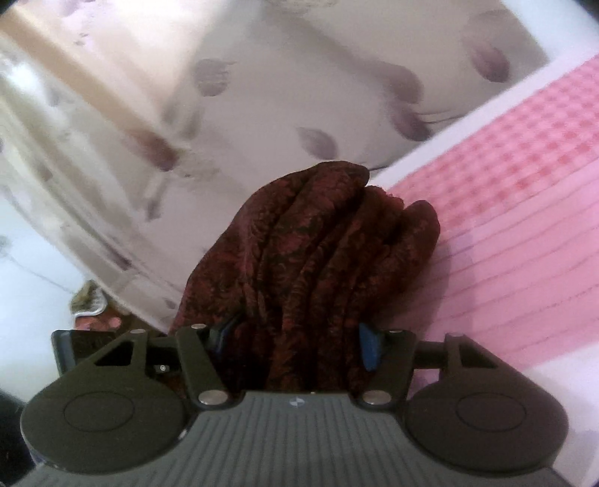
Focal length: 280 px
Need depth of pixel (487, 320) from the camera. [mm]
Pixel (487, 320) sits about 139 millimeters away.

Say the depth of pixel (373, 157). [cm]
I'd say 44.9 centimeters.

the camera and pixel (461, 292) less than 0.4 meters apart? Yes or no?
yes

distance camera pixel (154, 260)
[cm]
It's roughly 82.0 centimeters from the lens.

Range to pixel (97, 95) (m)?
Roughly 0.419 meters from the viewpoint.

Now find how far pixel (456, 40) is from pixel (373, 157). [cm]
That's roughly 25.2 centimeters.

